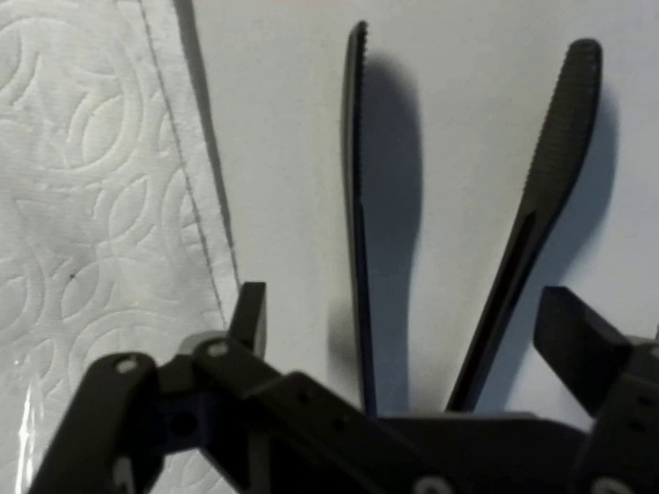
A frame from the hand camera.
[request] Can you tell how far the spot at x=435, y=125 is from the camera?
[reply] about 7.0 inches
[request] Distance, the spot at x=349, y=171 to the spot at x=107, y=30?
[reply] about 3.5 inches
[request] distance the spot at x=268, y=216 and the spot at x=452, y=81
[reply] about 3.1 inches
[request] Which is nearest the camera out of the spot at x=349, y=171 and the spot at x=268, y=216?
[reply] the spot at x=349, y=171
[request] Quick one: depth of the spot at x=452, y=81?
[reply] about 6.8 inches
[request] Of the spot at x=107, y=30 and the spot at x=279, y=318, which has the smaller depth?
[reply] the spot at x=107, y=30
